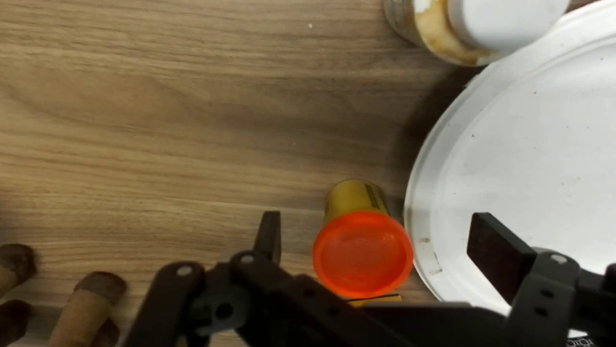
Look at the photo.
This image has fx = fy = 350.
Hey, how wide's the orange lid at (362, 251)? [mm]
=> 49
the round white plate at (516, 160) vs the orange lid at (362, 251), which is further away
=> round white plate
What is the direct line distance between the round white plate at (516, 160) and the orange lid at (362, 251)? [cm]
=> 11.1
